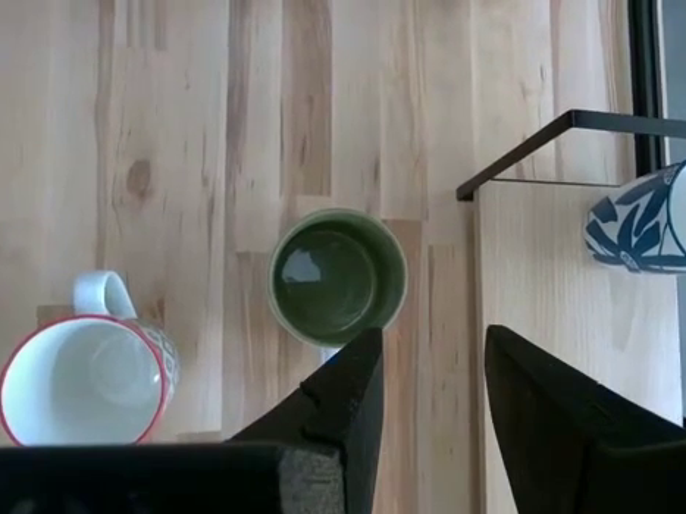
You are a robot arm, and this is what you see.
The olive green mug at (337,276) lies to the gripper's left.
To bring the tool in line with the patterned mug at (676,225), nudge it right.
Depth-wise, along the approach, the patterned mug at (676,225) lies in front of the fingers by 0.21 meters.
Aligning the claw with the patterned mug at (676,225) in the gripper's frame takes 0.18 meters to the right and 0.03 meters down.
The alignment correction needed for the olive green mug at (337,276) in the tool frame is 0.06 meters to the left and 0.09 meters down.
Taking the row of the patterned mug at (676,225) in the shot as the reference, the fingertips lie below it.
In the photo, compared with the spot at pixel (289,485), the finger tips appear higher.
